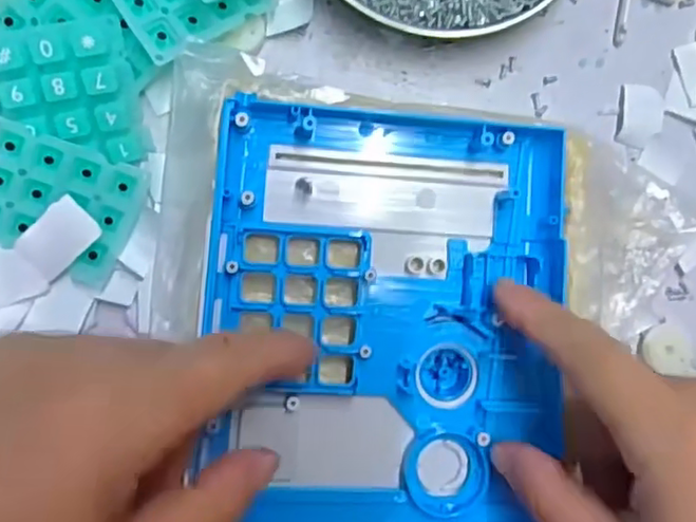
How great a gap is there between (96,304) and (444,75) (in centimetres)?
17.5

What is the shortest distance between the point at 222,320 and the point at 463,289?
9.3 cm

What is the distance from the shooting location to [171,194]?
254 mm

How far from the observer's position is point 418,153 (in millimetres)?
260

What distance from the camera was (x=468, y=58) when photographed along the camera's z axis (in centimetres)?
28.7

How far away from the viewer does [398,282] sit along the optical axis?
0.260m

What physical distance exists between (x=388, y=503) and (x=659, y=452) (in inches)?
4.31

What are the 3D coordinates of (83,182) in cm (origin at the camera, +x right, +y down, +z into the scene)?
(-10.3, -3.1, 26.3)

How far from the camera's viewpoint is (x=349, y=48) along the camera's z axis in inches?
11.23

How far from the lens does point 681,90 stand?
294 millimetres

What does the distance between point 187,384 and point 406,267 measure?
10.4cm

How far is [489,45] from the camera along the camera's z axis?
0.288 m

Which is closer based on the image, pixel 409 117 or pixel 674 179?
pixel 409 117

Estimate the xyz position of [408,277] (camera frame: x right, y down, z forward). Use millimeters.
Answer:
(24, 6, 261)

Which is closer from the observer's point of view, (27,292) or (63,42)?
(63,42)

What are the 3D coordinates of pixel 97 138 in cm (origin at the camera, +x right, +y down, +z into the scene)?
(-9.9, -4.9, 26.5)

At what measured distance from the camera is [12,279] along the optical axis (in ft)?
0.886

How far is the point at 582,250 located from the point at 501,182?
0.041 m

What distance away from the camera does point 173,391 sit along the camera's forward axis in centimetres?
18.2

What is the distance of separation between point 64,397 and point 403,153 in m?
0.147
